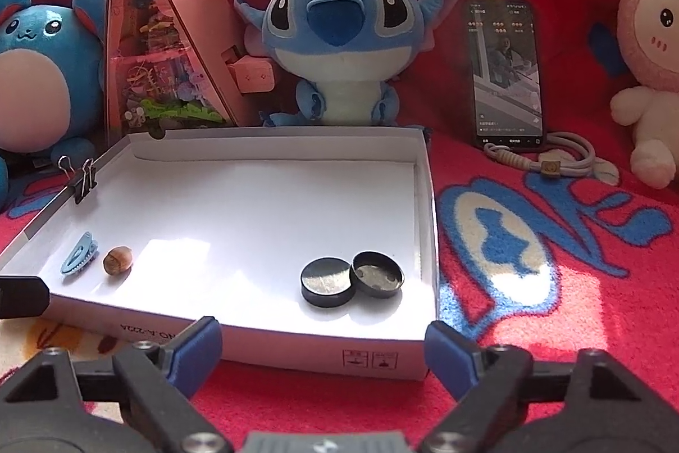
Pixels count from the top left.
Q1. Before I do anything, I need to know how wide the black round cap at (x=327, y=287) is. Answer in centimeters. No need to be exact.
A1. Looks like 3 centimeters.

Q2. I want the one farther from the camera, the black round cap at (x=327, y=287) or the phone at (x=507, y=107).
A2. The phone is the more distant one.

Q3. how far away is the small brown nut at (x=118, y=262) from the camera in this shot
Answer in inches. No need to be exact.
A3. Somewhere near 10 inches.

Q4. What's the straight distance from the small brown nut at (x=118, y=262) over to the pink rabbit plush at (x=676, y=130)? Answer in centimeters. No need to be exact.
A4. Best guess: 50 centimeters.

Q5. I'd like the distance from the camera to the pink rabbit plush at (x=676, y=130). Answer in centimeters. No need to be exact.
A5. About 30 centimeters.

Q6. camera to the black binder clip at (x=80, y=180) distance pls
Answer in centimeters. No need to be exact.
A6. It's roughly 32 centimeters from the lens.

